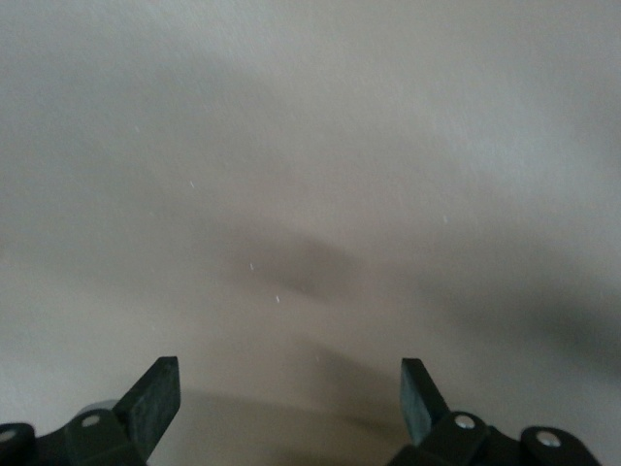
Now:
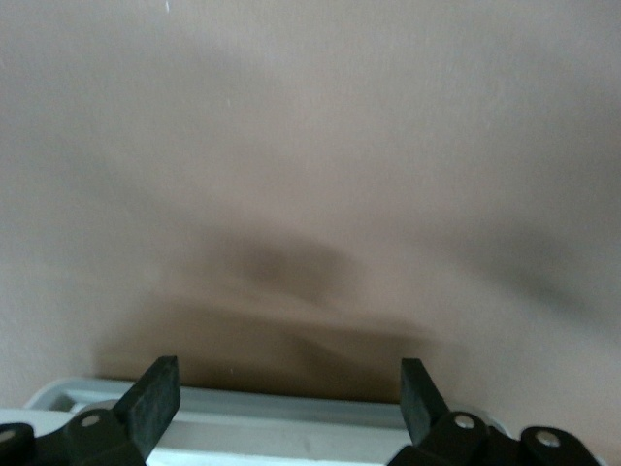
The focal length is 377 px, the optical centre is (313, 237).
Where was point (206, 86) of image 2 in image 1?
[302, 350]
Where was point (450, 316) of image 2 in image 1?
out of view
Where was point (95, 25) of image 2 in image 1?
[226, 311]
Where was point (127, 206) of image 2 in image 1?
[233, 423]
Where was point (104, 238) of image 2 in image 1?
[212, 443]
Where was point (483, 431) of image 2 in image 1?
on the gripper
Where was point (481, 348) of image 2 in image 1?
out of view
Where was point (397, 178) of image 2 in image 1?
hidden
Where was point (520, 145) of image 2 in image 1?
[541, 394]
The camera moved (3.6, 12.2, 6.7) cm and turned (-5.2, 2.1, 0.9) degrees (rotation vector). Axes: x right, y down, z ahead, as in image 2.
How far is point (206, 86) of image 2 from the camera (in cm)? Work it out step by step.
Match in image 1: (302, 350)
Lens distortion: small
Without the rotation = (302, 350) rotated by (5.2, -2.1, -0.9) degrees = (290, 314)
Shift in y = 314 - 86 = 228 px
Pixels from centre = 314 - 237 = 77 px
Depth = (focal length × move down - pixels from centre × move ahead) / shift = (377 × 12.2 - 77 × 6.7) / 228 = (4599.4 - 515.9) / 228 = 4083.5 / 228 = 17.9 cm
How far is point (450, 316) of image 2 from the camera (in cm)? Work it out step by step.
Match in image 1: out of view, so can't triangulate
Depth ≈ 22.0 cm
